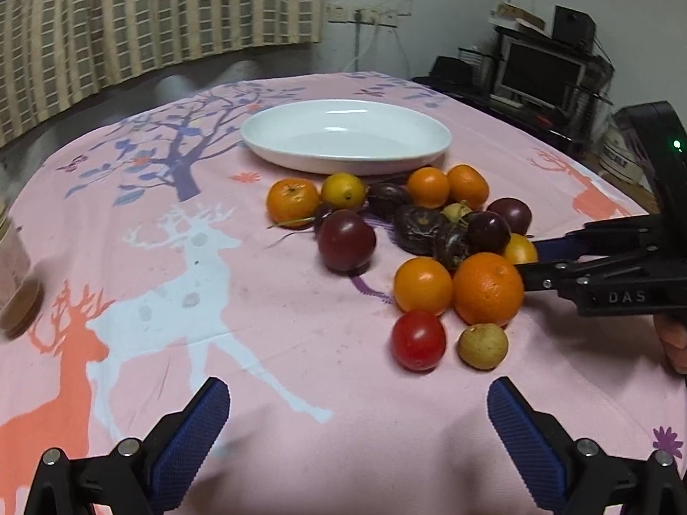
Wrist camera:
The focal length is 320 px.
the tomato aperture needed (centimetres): 2.9
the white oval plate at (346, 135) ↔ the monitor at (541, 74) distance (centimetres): 139.6
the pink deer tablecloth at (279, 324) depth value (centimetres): 18.0
